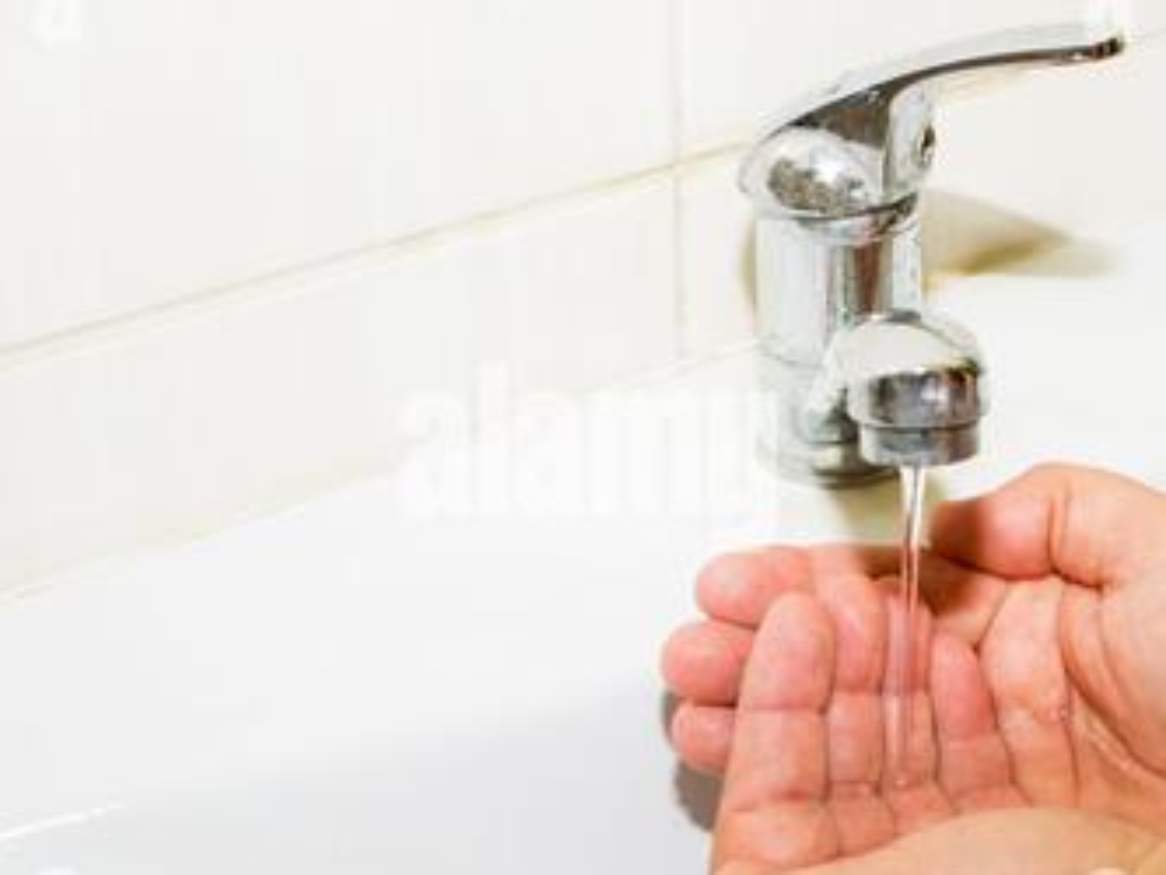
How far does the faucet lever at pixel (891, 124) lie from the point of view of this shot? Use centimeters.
I'd say 88.3 cm.
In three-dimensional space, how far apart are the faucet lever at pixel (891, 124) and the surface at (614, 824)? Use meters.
Just about 0.216 m.
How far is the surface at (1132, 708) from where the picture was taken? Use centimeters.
Maybe 88.5 cm.
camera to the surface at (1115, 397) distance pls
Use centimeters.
About 99.6 cm from the camera.
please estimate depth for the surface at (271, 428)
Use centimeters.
Roughly 93.1 cm from the viewpoint.
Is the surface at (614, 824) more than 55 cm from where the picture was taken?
yes
